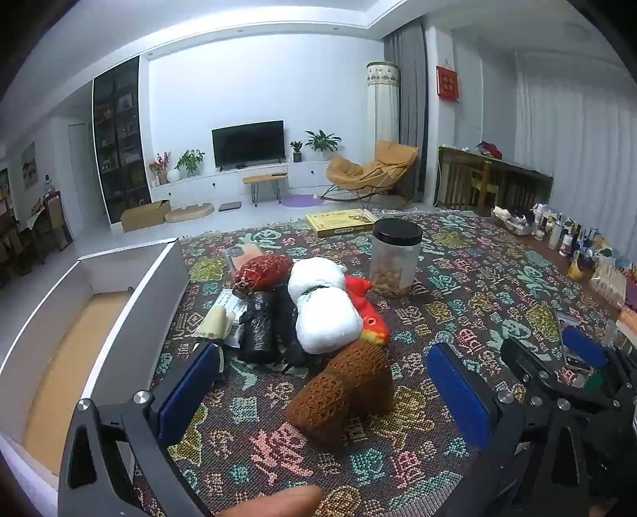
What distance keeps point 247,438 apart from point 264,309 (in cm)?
18.3

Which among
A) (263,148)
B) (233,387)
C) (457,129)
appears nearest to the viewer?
(233,387)

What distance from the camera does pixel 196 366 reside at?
0.275 feet

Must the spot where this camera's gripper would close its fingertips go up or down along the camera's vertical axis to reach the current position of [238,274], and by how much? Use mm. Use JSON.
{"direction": "up", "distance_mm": 34}

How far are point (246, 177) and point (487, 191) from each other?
8.744 ft

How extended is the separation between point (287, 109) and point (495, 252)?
9.255ft

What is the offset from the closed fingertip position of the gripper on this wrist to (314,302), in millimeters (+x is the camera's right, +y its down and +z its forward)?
(-8, -3, 149)

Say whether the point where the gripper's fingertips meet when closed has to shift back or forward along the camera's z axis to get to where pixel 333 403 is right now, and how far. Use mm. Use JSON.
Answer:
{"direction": "forward", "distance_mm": 66}

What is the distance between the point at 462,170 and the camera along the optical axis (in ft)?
6.877

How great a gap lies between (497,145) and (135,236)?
457.2cm

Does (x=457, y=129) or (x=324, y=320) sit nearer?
(x=324, y=320)

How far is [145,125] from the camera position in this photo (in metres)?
2.049

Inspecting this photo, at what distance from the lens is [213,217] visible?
2.420 meters

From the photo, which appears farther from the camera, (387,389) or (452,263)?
(452,263)

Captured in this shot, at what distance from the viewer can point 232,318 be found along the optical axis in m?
0.331

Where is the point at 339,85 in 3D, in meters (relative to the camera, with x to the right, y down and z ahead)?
(0.214, -2.298, 2.353)

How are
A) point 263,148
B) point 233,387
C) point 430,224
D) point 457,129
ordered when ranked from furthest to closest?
point 263,148
point 457,129
point 430,224
point 233,387

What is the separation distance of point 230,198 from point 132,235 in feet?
4.318

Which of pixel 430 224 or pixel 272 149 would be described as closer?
pixel 430 224

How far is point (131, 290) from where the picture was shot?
0.441 metres

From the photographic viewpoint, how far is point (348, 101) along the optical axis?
8.130ft

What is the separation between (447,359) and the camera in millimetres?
90

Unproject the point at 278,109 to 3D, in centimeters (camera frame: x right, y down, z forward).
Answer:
(-51.8, -196.4, 242.4)

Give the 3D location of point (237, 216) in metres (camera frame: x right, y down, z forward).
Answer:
(-0.867, -0.584, 2.379)

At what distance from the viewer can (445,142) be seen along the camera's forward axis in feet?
7.146

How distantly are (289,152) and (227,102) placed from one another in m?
1.034

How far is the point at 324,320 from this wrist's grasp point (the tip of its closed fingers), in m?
0.128
